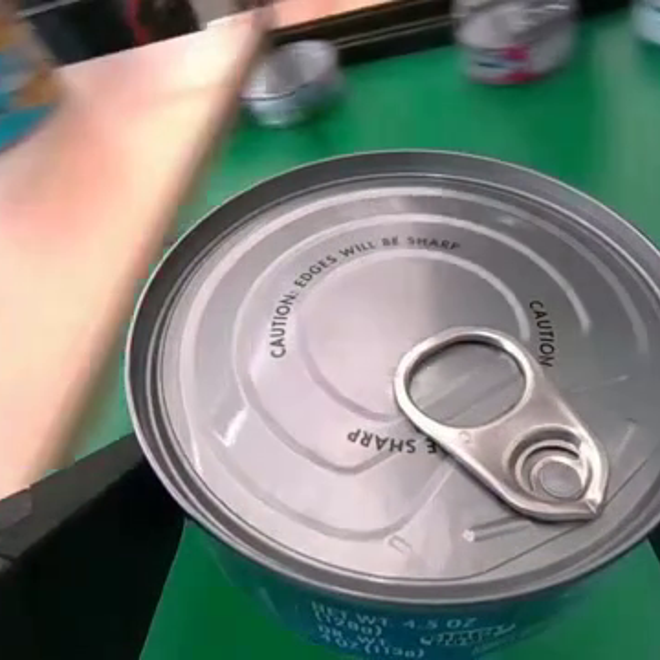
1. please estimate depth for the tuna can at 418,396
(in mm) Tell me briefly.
About 80 mm.
